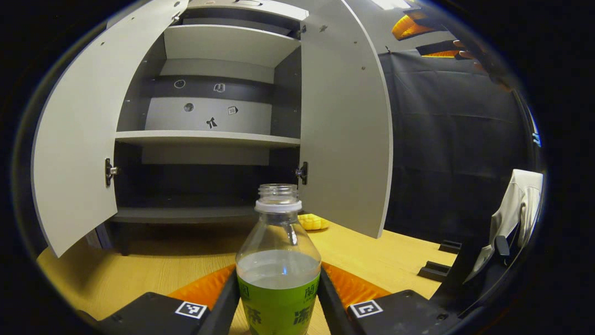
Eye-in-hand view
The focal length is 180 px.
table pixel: (157, 268)
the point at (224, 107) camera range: 25 in.
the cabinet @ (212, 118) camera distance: 24 in.
